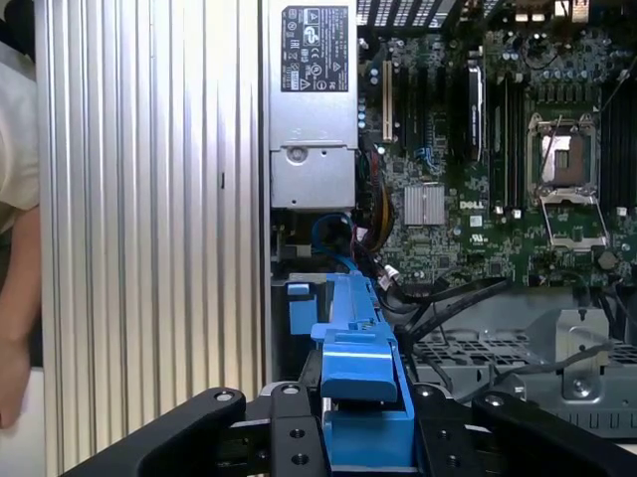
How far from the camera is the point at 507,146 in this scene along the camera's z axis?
1.375 feet

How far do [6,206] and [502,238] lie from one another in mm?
666

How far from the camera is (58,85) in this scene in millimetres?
457

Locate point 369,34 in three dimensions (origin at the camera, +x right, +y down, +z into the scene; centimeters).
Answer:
(5.4, -22.4, 42.0)

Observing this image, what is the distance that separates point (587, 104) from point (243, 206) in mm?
402

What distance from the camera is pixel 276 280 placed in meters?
0.321

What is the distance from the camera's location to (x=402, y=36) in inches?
16.84

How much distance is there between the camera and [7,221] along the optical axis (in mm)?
569

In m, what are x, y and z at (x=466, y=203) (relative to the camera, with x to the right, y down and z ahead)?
(0.163, -0.044, 0.435)

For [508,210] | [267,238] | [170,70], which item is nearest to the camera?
[267,238]

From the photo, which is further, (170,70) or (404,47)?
(170,70)

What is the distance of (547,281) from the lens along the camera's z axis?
0.436 m

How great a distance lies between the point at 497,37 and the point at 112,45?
0.434m

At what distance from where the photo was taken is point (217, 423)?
3.82 inches

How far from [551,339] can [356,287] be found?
0.853 feet

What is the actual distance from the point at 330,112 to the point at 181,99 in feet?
0.814

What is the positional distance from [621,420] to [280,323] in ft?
1.082

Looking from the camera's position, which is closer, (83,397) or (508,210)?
(508,210)

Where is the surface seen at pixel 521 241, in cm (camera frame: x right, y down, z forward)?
(22.6, -0.1, 43.8)

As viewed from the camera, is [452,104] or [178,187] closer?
[452,104]

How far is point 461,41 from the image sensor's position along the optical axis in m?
0.425

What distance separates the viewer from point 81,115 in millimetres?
456

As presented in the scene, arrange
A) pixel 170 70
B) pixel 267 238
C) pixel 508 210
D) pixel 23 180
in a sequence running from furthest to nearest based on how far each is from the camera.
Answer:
pixel 23 180 → pixel 170 70 → pixel 508 210 → pixel 267 238
